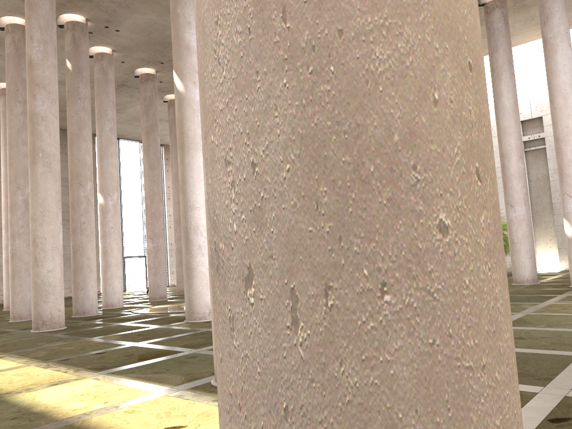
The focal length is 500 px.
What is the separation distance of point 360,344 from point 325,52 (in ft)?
2.02

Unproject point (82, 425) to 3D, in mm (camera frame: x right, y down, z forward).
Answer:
(-1973, 2043, 4801)

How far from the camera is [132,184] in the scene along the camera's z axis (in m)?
34.5

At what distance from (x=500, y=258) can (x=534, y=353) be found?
6265 millimetres

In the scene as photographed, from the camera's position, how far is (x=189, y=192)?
42.9 ft

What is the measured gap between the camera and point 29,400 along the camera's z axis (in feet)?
19.4

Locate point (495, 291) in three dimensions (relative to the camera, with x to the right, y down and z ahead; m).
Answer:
(0.47, 0.18, 1.12)

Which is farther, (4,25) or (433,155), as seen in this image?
(4,25)

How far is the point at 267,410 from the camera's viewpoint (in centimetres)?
107

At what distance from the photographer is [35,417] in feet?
17.0

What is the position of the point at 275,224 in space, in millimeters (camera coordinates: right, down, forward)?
(-22, 22, 1079)

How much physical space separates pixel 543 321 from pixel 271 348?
373 inches

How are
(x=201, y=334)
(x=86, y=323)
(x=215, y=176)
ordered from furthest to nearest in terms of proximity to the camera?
(x=86, y=323), (x=201, y=334), (x=215, y=176)

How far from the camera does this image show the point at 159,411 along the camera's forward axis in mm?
5086

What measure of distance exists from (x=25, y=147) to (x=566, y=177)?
17739 millimetres

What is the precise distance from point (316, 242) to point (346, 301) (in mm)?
136

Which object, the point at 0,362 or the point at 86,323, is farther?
the point at 86,323

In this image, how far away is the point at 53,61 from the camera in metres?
13.9

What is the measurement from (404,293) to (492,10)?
1998cm

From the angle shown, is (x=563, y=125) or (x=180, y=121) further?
(x=563, y=125)

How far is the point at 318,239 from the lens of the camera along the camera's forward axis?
1035 millimetres

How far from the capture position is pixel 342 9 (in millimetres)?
1063

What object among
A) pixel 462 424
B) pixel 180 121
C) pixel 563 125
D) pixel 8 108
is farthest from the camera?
pixel 8 108
